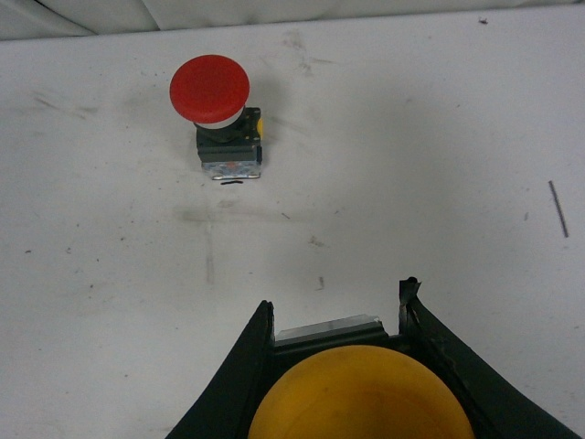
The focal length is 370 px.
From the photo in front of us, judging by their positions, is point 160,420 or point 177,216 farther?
point 177,216

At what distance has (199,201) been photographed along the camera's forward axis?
0.24m

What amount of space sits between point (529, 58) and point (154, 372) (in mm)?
331

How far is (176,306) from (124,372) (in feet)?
0.15

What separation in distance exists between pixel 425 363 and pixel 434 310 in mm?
139

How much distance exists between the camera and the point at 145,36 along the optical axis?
279 millimetres

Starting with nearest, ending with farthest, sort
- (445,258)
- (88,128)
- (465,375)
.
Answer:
1. (465,375)
2. (445,258)
3. (88,128)

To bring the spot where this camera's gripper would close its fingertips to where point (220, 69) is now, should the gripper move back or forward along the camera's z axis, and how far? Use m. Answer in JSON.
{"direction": "forward", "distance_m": 0.077}

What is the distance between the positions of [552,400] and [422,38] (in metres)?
0.25

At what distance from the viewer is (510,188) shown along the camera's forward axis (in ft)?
0.77

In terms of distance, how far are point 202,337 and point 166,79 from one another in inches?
7.35

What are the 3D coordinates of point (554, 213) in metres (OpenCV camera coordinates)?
(0.165, -0.007, 0.228)

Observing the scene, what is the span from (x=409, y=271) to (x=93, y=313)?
190 mm

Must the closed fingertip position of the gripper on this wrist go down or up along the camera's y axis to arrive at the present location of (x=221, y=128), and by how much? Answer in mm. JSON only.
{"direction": "up", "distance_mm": 71}

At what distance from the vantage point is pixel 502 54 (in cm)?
26.7

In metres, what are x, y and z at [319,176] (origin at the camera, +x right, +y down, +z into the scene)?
(0.017, -0.031, 0.239)

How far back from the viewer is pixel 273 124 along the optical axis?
25.3 cm

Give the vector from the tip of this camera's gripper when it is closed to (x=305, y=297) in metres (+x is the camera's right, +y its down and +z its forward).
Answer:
(0.000, 0.021, 0.114)

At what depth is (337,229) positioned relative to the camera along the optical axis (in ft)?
0.75

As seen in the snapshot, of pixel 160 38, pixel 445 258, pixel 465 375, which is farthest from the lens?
pixel 160 38

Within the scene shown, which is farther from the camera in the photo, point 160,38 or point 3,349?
point 160,38

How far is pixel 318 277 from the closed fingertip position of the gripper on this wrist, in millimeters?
119

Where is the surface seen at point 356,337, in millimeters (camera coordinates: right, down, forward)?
(15, 28, 89)

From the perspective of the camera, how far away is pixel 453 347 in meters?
0.08

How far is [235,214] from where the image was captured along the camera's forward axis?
233 mm

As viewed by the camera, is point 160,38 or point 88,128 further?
point 160,38

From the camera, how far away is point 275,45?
274 millimetres
